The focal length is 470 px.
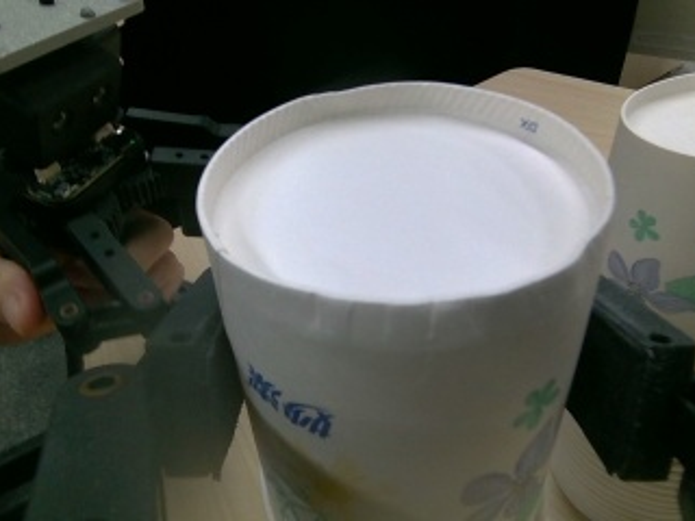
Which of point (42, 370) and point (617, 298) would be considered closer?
point (617, 298)

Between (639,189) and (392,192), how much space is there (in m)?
0.084

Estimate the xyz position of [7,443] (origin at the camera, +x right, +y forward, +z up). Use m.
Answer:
(-0.927, 1.291, -0.501)

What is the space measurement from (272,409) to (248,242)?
24mm

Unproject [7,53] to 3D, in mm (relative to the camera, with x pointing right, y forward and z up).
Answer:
(-94, 131, 57)

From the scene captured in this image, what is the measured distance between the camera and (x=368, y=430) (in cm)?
6.1

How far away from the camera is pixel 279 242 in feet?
0.218

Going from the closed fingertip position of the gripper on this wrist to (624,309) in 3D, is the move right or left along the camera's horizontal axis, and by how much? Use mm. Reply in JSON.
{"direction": "right", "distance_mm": 34}

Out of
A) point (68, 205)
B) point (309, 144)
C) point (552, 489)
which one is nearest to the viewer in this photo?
point (309, 144)

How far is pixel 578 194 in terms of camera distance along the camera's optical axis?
0.070m

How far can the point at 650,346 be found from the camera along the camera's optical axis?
6.7 cm

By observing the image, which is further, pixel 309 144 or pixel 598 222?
pixel 309 144

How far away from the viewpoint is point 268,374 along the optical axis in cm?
6.4

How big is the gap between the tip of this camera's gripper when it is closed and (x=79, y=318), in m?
0.100

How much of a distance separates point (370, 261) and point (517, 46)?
1.198 m

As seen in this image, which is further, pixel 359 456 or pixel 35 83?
pixel 35 83

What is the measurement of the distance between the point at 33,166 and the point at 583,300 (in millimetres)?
176

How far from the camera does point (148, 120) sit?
200mm

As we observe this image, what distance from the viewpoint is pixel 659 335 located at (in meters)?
0.069

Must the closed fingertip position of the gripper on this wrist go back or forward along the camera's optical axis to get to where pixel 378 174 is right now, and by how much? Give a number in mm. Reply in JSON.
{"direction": "back", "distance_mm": 36}

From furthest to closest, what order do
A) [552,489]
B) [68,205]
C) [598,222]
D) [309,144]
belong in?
[552,489] → [68,205] → [309,144] → [598,222]

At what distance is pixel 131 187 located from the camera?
18.9 cm

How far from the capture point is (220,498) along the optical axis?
260mm

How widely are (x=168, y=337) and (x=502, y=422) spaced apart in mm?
50

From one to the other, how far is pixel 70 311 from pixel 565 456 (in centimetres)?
20.6

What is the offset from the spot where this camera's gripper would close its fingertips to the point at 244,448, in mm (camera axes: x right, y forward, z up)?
(-71, 168, -105)

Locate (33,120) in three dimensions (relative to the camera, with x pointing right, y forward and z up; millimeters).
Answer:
(-95, 144, 43)
